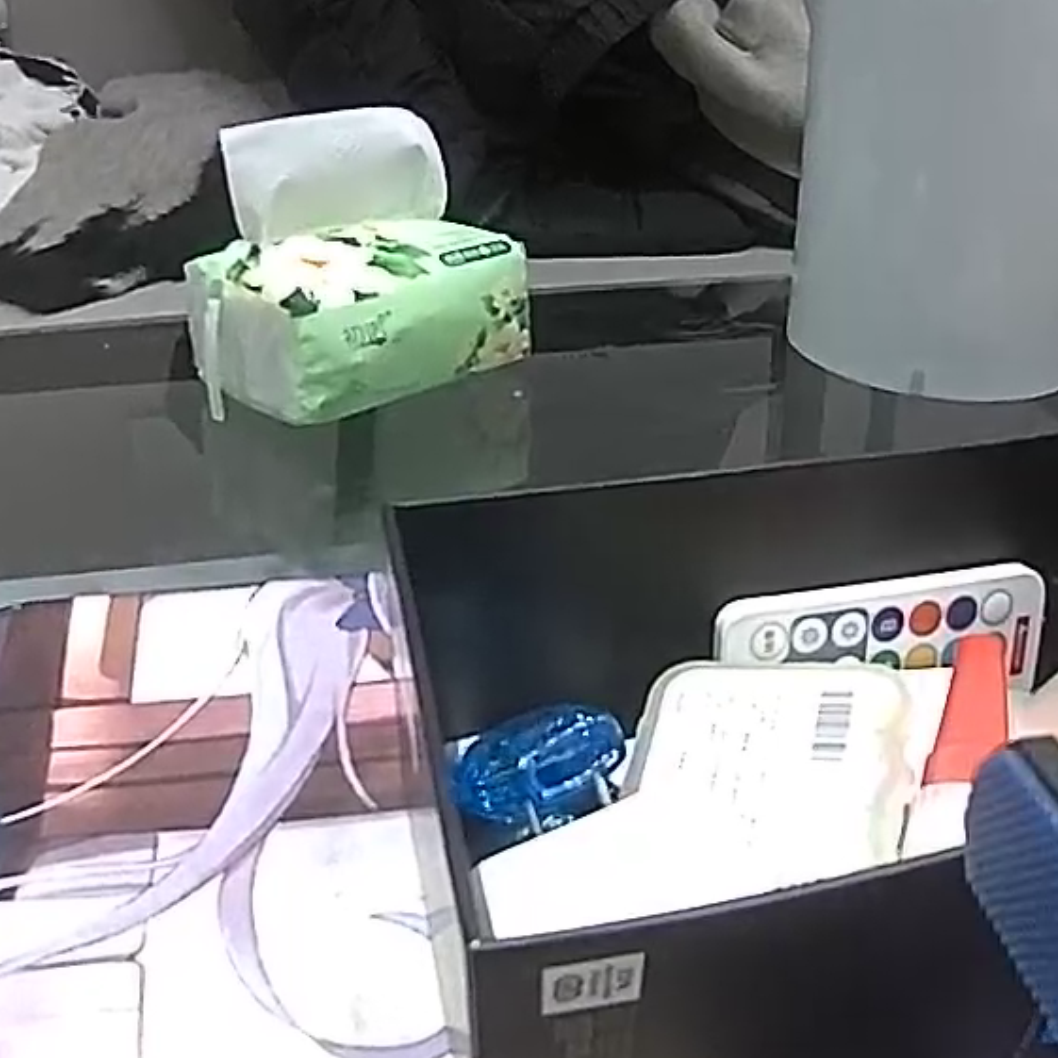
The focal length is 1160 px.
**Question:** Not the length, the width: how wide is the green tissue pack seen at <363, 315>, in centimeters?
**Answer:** I'd say 14.4 cm.

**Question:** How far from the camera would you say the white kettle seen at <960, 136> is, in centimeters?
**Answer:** 44.3 cm.

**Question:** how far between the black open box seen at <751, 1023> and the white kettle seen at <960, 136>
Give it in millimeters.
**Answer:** I get 395 mm.

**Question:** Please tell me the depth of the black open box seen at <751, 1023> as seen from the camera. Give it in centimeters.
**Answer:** Estimated at 14.1 cm.

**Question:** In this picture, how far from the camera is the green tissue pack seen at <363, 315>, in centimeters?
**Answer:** About 44.2 cm from the camera.

